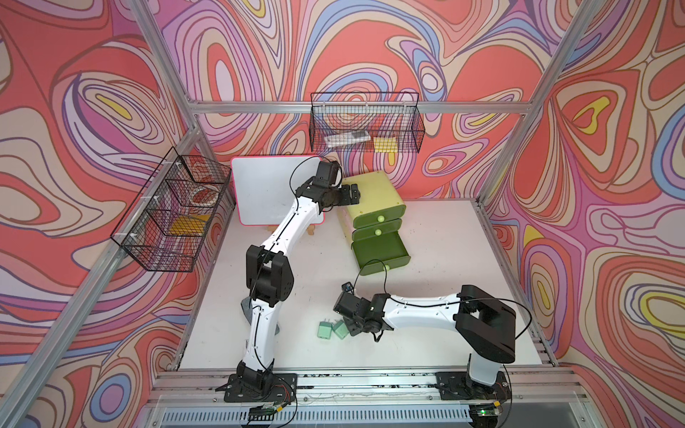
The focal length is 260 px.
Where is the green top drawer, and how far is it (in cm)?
(396, 212), 92.2 cm
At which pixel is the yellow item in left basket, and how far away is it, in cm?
(184, 225), 72.9 cm
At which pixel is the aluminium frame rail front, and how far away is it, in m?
(193, 391), 0.760 m
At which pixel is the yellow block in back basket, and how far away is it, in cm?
(384, 142), 92.2 cm
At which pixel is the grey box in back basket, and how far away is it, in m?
(337, 139), 0.906 m
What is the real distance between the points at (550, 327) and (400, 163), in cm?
78.7
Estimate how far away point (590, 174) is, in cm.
70.4
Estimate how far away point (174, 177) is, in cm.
80.8
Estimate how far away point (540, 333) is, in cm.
89.7
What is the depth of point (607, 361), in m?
0.669
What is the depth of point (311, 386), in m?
0.766
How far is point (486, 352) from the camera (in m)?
0.478
